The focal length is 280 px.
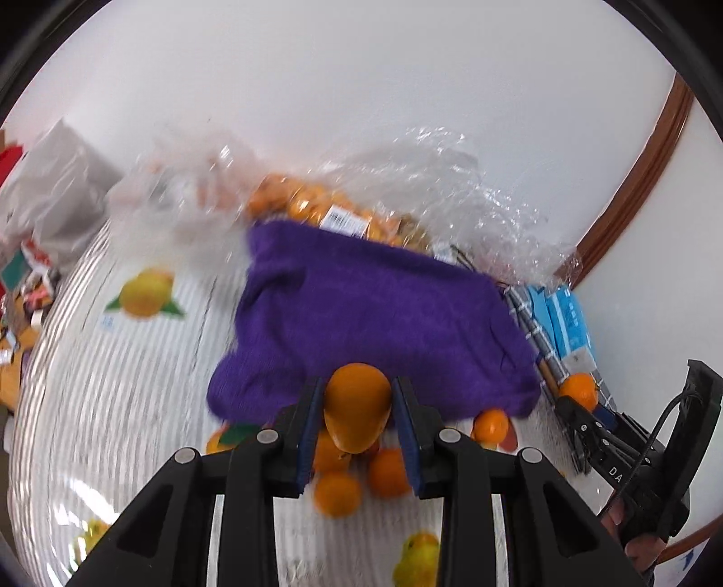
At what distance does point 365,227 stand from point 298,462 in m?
0.331

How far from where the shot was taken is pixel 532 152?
381 mm

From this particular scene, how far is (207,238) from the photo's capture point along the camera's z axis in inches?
10.76

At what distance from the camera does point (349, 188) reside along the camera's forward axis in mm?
384

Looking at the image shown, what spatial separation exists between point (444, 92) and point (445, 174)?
0.464ft

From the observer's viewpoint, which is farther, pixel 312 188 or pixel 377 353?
pixel 312 188

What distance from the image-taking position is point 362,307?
299mm

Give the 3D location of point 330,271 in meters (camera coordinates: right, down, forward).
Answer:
(-0.030, -0.048, 0.319)

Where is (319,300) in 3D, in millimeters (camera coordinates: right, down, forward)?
(-38, -13, 285)

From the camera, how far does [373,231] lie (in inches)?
14.26

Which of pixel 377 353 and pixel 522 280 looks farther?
pixel 522 280

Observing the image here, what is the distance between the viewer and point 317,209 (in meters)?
0.355

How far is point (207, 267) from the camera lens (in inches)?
10.08

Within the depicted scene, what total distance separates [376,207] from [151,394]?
0.357 metres

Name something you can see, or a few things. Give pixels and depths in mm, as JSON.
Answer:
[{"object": "elongated orange fruit", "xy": [356, 406], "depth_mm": 114}]

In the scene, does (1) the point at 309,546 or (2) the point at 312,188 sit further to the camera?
(2) the point at 312,188

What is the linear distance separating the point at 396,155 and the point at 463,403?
36.0 cm

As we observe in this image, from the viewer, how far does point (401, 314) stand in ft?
1.037
